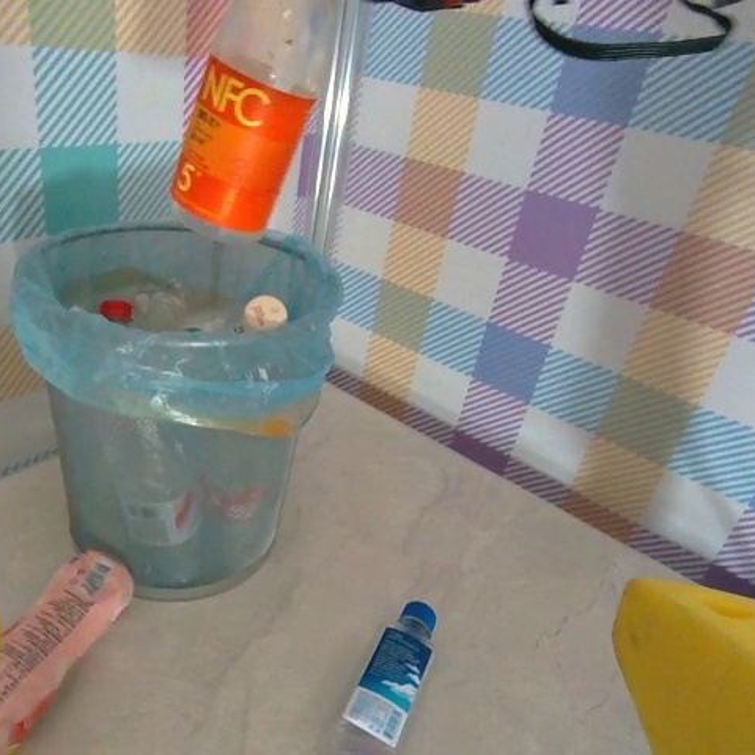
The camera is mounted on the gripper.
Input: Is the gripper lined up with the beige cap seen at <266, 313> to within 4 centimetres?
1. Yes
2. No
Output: 2
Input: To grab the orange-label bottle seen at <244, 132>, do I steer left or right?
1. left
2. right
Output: 1
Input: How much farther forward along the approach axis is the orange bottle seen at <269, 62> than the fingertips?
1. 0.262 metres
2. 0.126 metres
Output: 1
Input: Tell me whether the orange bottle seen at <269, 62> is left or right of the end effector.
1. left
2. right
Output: 1
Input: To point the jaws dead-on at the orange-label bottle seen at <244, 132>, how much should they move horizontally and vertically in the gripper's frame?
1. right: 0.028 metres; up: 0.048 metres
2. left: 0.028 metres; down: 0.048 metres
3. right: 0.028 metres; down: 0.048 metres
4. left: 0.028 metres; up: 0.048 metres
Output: 4
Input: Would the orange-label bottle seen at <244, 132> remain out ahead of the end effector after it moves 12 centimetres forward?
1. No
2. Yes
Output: 2
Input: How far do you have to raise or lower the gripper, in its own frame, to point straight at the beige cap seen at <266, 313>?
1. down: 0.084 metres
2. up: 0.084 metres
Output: 1
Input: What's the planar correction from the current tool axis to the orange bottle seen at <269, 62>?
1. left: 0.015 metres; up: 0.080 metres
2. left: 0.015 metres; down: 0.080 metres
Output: 1
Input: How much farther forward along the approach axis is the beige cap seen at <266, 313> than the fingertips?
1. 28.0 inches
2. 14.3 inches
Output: 2
